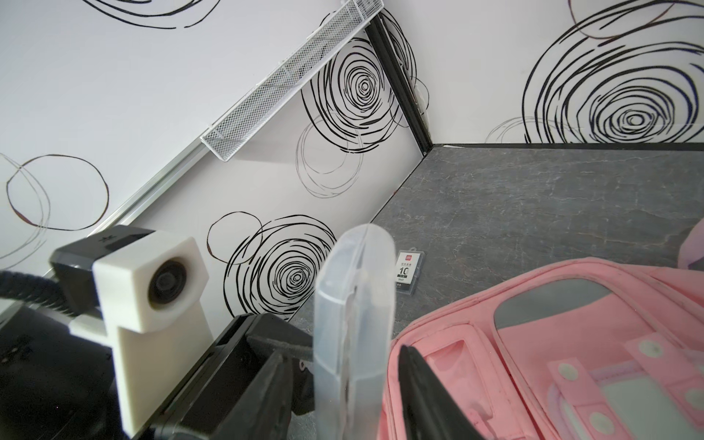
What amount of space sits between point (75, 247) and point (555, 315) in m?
0.363

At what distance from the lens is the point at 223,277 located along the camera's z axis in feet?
1.861

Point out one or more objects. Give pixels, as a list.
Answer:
- clear plastic case [354,304]

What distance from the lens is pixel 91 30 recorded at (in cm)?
38.7

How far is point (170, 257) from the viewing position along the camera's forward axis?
107 mm

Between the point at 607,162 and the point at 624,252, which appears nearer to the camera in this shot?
the point at 624,252

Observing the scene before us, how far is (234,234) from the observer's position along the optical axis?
560 mm

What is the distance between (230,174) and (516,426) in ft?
1.850

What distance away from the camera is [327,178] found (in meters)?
0.649

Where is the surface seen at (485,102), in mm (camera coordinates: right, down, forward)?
(333, -255, 577)

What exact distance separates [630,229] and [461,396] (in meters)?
0.321

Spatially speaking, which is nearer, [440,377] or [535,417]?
[535,417]

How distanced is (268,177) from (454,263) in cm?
42.9

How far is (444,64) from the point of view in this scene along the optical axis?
590 millimetres

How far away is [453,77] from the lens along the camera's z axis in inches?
23.43

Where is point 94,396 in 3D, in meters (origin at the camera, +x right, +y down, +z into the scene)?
(-0.145, 0.097, 0.142)

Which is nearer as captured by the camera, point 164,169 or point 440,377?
point 440,377

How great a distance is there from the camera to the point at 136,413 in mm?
107
